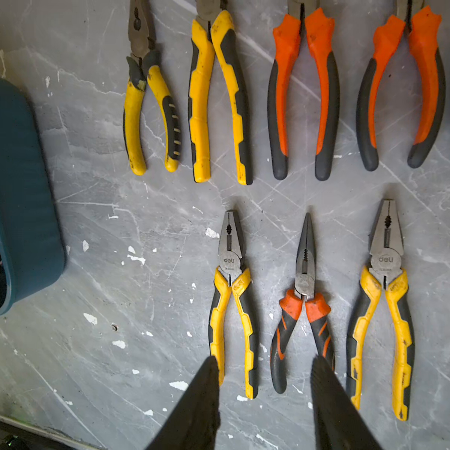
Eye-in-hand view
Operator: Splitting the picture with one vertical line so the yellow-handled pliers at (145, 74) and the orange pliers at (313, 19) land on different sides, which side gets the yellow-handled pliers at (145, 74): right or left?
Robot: left
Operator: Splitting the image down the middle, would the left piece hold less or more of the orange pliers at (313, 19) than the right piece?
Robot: less
